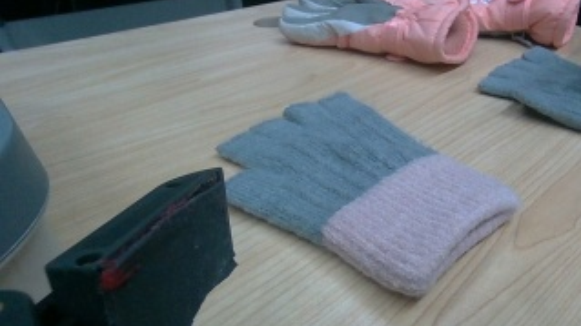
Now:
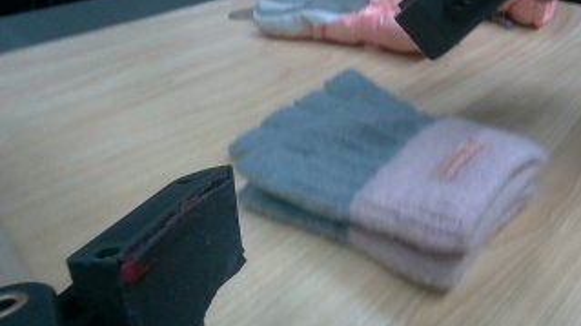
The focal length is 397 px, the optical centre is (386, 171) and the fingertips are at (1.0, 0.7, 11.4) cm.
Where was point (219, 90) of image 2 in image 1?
[245, 89]
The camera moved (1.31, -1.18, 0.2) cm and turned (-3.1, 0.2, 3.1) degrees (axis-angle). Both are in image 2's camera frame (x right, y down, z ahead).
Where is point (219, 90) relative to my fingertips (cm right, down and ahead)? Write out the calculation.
Match in image 1: (245, 89)
Lens distortion: small
With the camera's turn undone = (245, 89) rotated by (3.1, -0.2, -3.1) degrees = (237, 74)
Shift in x = 237 − 219 = 18 px
Pixels from centre = 237 − 386 = -149 px
Depth = (focal length × move right − pixels from centre × move ahead) / shift = (397 × 1.31 − (-149) × 0.2) / 18 = (520.07 − (-29.8)) / 18 = 549.87 / 18 = 30.5 cm
Right of the camera = (x − centre x) × depth / focal length = (219 − 386) × 30.5 / 397 = -12.8 cm
Down from the camera = (y − centre y) × depth / focal length = (90 − 171) × 30.5 / 397 = -6.2 cm
Offset = (right, down, depth) − fingertips = (-12.8, -6.2, 30.5) − (1.0, 0.7, 11.4) = (-13.8, -6.9, 19.1) cm
Is that point where the fingertips would close? no
